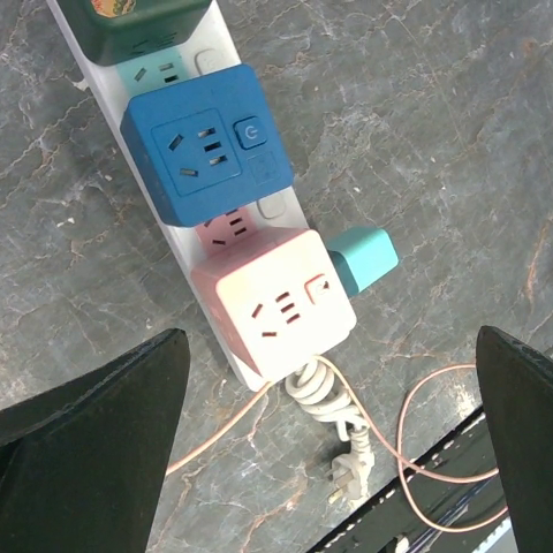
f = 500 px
**If a robot told to pick up whichever of the teal plug at pixel (361, 248) or the long white power strip at pixel (209, 54) is on the left grabbed the wrong one, which did it grab?**
The teal plug

**In standard image pixel coordinates, would the check x(the long white power strip at pixel (209, 54)) > x(the teal plug at pixel (361, 248)) pass?**
No

**If the dark green adapter at pixel (123, 29) were knocked straight sideways toward the closer of the photo's left and right edges, which edge would it head for, right or left?**
Left

**If this image were split down the middle into two tiles, which tile would hold the dark green adapter at pixel (123, 29), right or left?**
Left

